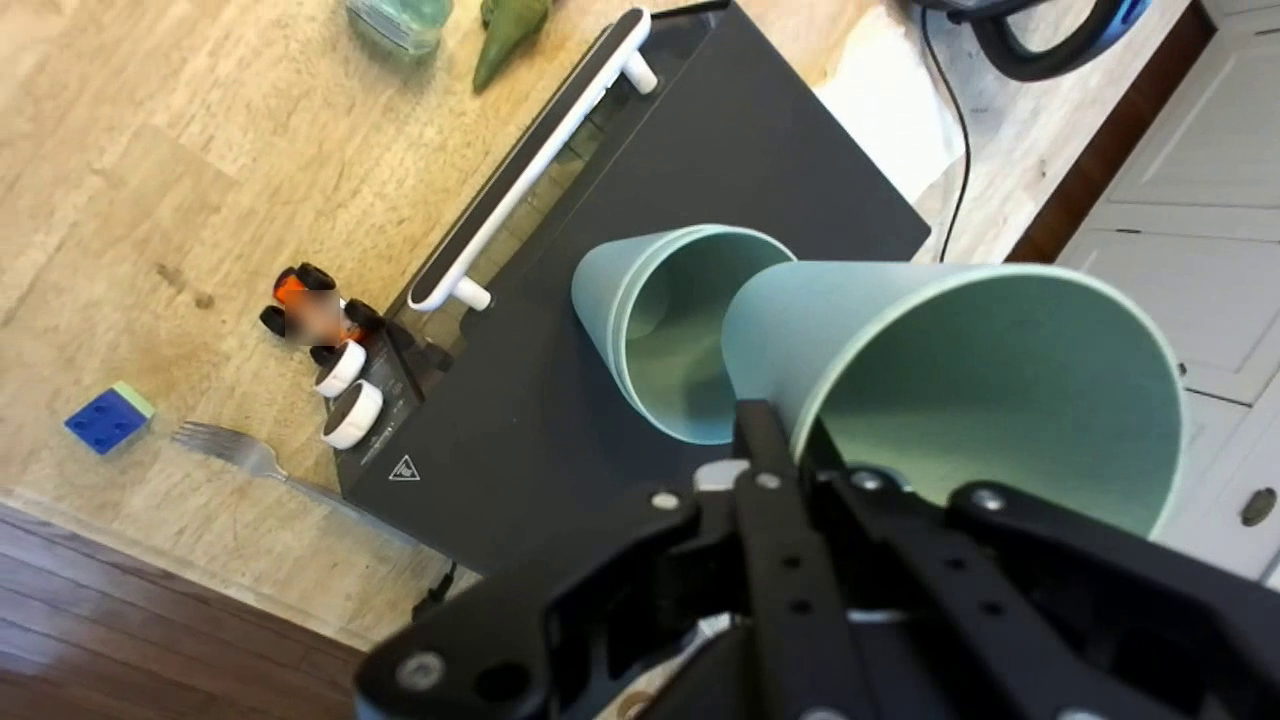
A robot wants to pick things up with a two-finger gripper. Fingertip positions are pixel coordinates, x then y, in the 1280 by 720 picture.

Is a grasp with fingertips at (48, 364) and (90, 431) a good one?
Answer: No

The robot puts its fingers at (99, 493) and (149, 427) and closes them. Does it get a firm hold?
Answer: No

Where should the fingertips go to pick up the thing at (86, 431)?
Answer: [[96, 379], [137, 444]]

